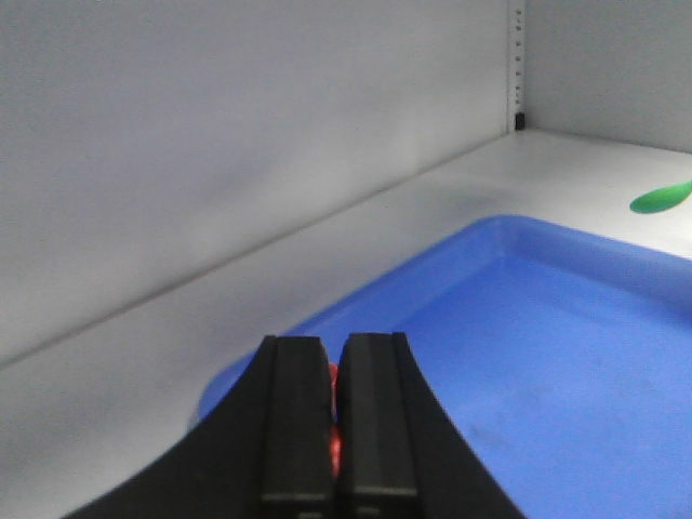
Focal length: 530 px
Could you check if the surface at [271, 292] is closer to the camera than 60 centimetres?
yes
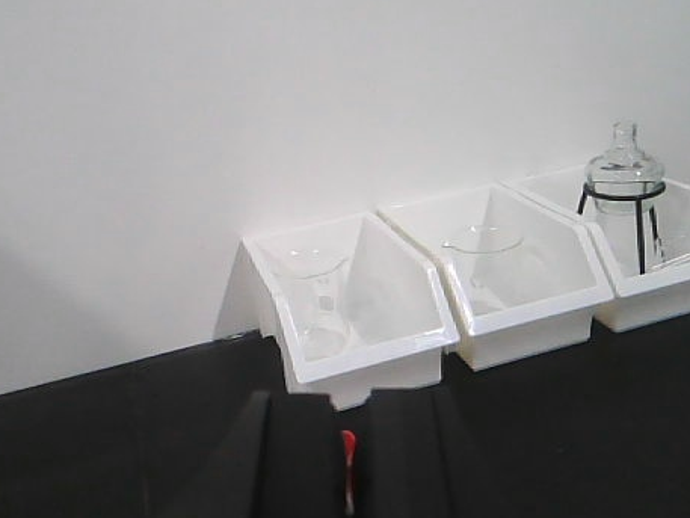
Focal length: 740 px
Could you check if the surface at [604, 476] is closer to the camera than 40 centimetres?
no
